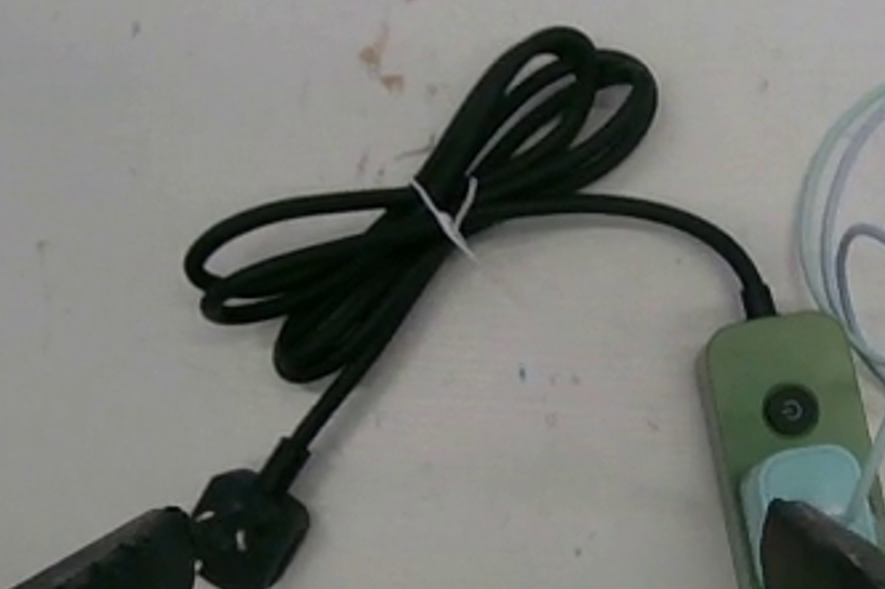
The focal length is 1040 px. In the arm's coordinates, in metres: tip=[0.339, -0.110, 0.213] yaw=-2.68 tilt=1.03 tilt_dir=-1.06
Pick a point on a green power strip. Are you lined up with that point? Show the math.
Green power strip: at (782, 401)
Where the gripper would land, going straight down: (559, 536)
Error right in the picture ≈ 0.071 m
Error up in the picture ≈ 0.041 m
Picture right, in the arm's axes = (cos(yaw), sin(yaw)) = (cos(-2.68), sin(-2.68)) = (-0.895, -0.445)
Picture up, in the arm's axes = (-sin(yaw), cos(yaw)) = (0.445, -0.895)
Move = error right * picture right + error up * picture up = 0.071 * (-0.895, -0.445) + 0.041 * (0.445, -0.895) = (-0.045, -0.068) m
Target = tip + move = (0.339, -0.110) + (-0.045, -0.068) = (0.294, -0.178) m
Length of the move = sqrt((-0.045)^2 + (-0.068)^2) = 0.082 m
Lined up (within 0.02 m)? 0.082 >= 0.02, so no
